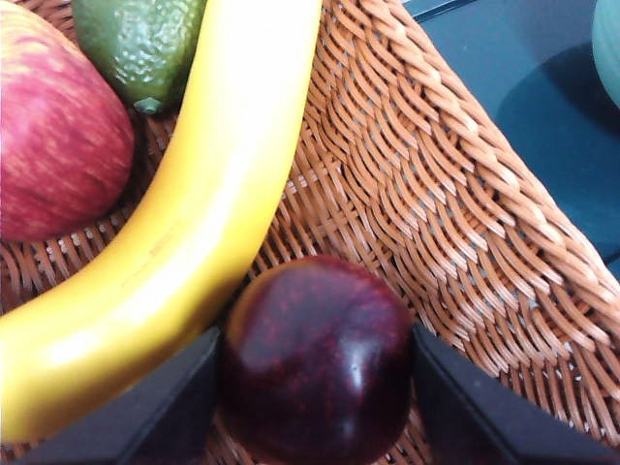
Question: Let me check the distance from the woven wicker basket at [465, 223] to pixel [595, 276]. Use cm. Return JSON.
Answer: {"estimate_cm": 3.9}

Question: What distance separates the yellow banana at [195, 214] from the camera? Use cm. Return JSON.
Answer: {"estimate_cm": 12.9}

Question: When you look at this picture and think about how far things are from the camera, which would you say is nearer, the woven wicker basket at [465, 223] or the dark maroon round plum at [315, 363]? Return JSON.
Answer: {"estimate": "dark maroon round plum"}

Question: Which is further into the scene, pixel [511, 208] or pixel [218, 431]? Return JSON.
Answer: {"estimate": "pixel [218, 431]"}

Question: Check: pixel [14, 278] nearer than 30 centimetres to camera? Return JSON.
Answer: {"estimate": true}

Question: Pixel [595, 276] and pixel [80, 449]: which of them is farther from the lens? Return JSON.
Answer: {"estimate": "pixel [595, 276]"}

